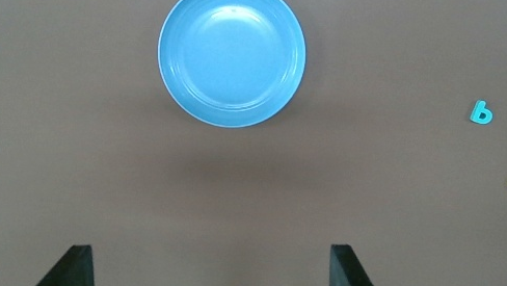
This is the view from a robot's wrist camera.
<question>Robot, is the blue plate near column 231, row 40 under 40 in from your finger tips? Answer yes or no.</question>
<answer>Yes.</answer>
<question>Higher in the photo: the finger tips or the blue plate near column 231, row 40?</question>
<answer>The blue plate near column 231, row 40.</answer>
